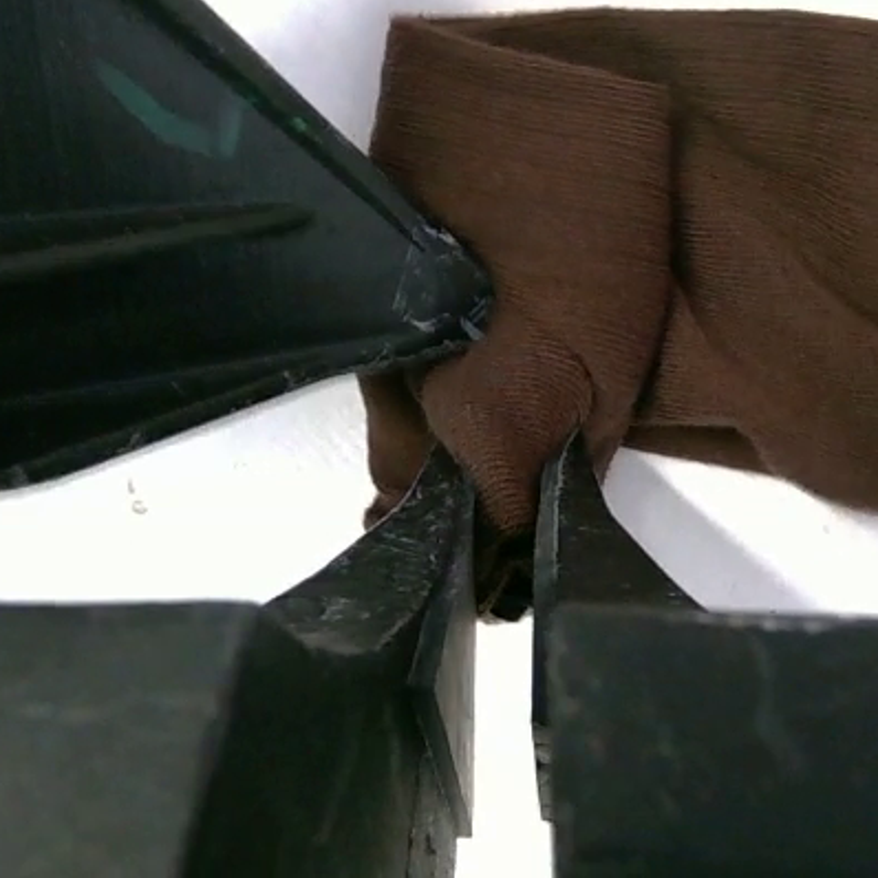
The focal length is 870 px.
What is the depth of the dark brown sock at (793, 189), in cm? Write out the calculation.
Real size ≈ 7.5 cm
Edges: (788, 12), (803, 488)
Size in the image = √((803 - 788)² + (488 - 12)²) = 476 px
Distance from the camera = focal length · real size / size in the image = 870 · 7.5 / 476 = 13.7 cm
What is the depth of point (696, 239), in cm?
14.2
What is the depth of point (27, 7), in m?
0.086
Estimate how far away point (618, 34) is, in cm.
14.2
